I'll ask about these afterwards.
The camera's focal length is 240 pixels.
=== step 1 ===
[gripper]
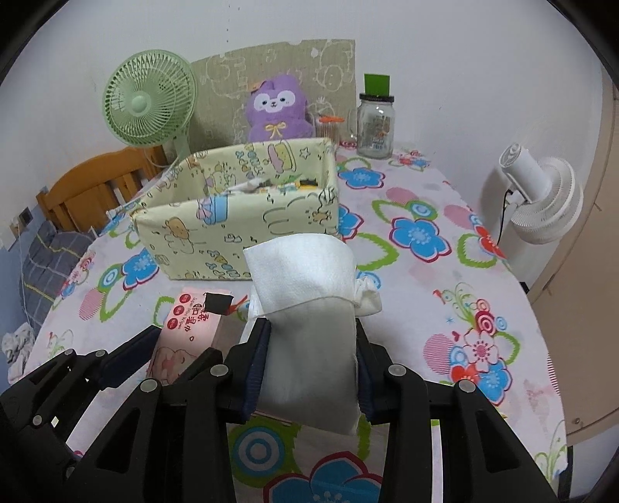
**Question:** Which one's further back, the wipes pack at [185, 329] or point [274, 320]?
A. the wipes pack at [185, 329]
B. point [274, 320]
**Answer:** A. the wipes pack at [185, 329]

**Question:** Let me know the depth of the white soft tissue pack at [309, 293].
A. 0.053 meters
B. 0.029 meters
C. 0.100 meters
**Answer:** C. 0.100 meters

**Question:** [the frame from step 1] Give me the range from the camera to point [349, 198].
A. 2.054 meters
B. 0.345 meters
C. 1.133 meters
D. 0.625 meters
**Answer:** B. 0.345 meters

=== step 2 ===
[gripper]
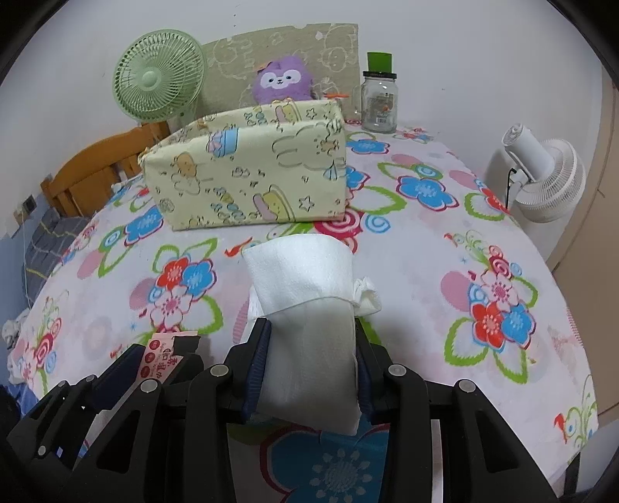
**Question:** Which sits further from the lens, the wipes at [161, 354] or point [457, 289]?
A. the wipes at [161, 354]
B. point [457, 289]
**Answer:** B. point [457, 289]

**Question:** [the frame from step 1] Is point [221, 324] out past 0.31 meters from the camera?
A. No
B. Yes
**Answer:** A. No

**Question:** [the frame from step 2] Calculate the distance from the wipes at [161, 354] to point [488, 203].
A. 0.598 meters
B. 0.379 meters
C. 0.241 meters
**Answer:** B. 0.379 meters

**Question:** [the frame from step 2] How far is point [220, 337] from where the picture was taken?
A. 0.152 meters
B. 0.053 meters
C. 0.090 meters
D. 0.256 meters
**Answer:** A. 0.152 meters

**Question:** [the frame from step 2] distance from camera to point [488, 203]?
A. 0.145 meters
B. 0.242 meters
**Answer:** B. 0.242 meters

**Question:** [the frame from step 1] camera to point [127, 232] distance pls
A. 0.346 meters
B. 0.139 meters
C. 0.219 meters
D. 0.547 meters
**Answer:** A. 0.346 meters

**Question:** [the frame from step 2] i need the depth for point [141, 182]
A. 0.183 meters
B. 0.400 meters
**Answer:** B. 0.400 meters

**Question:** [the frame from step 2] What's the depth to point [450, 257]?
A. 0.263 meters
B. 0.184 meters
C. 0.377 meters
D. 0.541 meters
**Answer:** B. 0.184 meters

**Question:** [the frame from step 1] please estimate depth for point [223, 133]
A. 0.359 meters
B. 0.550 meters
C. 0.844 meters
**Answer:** B. 0.550 meters

